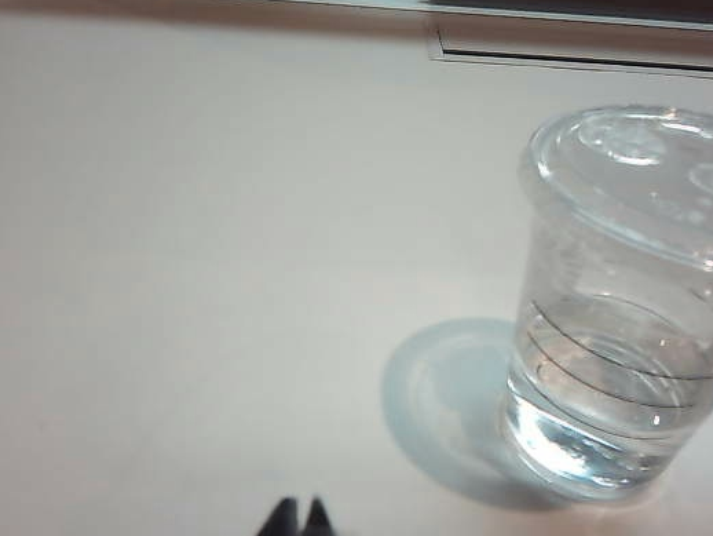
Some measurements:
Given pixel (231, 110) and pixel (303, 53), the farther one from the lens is pixel (303, 53).
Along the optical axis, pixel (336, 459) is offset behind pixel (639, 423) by 39 millimeters.
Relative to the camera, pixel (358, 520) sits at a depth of 227 millimeters.
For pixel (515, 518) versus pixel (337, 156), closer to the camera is pixel (515, 518).
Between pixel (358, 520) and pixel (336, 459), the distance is 27 millimeters.
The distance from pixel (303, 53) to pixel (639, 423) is 494 millimeters.
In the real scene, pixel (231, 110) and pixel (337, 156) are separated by 107 millimeters, point to point.
